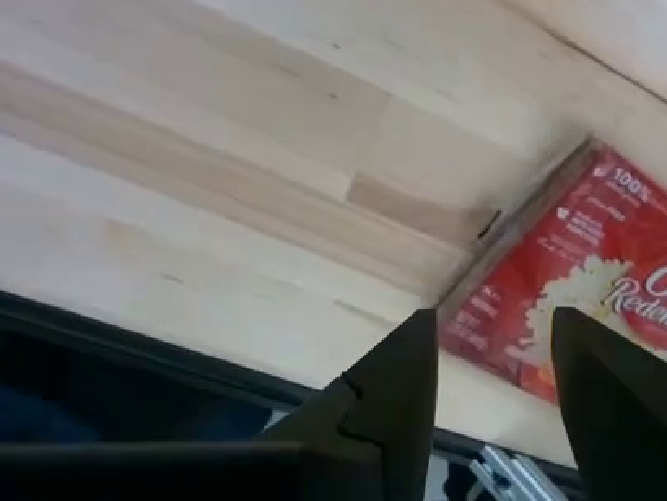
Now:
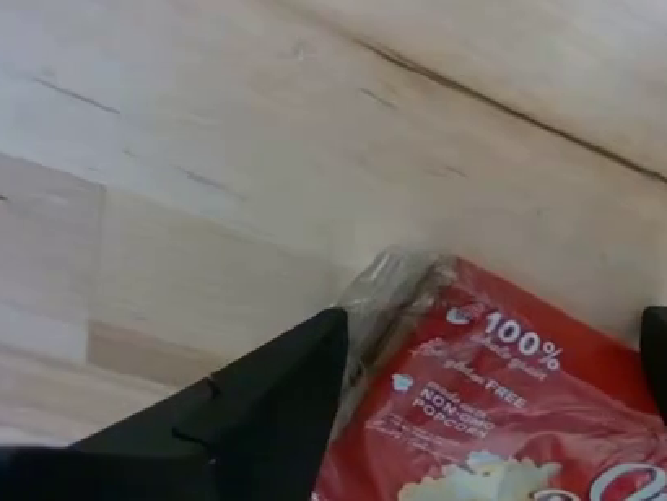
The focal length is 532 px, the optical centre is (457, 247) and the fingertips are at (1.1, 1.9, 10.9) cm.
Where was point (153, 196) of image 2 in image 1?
[415, 102]
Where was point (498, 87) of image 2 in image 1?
[610, 56]
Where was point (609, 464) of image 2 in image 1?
[662, 262]
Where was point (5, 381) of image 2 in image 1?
[287, 204]
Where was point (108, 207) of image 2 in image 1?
[389, 106]
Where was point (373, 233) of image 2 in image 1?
[531, 132]
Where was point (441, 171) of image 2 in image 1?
[573, 99]
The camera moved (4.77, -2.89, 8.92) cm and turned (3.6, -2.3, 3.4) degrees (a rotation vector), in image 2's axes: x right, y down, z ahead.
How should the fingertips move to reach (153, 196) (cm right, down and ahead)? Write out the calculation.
Same point in image 1: (415, 102)
Lens distortion: small
Corrected for the turn = (415, 102) rotated by (-3.6, 2.3, -3.4) degrees = (429, 140)
Parallax in x = 429 - 153 = 276 px
Pixels from centre = 429 - 457 = -28 px
Depth = (focal length * move right - pixels from centre * move ahead) / parallax = (532 * 4.77 - (-28) * 8.92) / 276 = (2537.64 - (-249.76)) / 276 = 2787.4 / 276 = 10.1 cm
Right of the camera = (x - centre x) * depth / focal length = (153 - 457) * 10.1 / 532 = -5.8 cm
Down from the camera = (y - centre y) * depth / focal length = (196 - 247) * 10.1 / 532 = -1.0 cm
From the fingertips = (right, down, depth) - fingertips = (-5.8, -1.0, 10.1) - (1.1, 1.9, 10.9) = (-6.9, -2.9, -0.8) cm
Would closing now pinch that exact spot? no
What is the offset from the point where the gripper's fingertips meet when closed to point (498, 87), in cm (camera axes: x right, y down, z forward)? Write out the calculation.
Same point in image 1: (610, 56)
Lens distortion: small
Corrected for the turn = (610, 56) rotated by (-3.6, 2.3, -3.4) degrees = (619, 82)
Parallax in x = 619 - 498 = 121 px
Pixels from centre = 619 - 457 = 162 px
Depth = (focal length * move right - pixels from centre * move ahead) / parallax = (532 * 4.77 - 162 * 8.92) / 121 = (2537.64 - 1445.04) / 121 = 1092.6 / 121 = 9.0 cm
Right of the camera = (x - centre x) * depth / focal length = (498 - 457) * 9.0 / 532 = 0.7 cm
Down from the camera = (y - centre y) * depth / focal length = (87 - 247) * 9.0 / 532 = -2.7 cm
From the fingertips = (right, down, depth) - fingertips = (0.7, -2.7, 9.0) - (1.1, 1.9, 10.9) = (-0.4, -4.6, -1.9) cm
Would closing now pinch that exact spot? no
